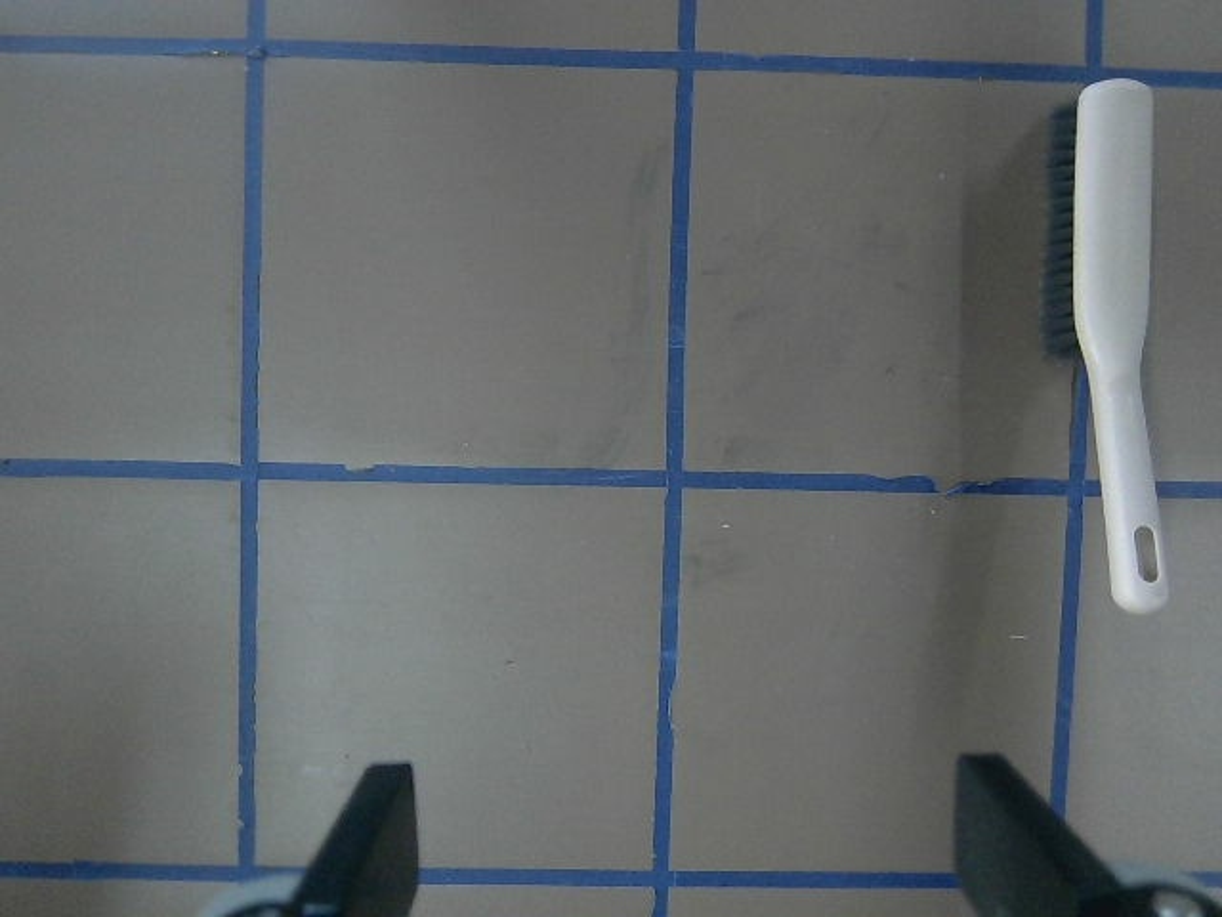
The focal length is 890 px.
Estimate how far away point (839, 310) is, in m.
0.506
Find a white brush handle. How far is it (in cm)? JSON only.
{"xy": [1114, 161], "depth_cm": 45.4}
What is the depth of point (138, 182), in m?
0.493
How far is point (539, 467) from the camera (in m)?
0.508
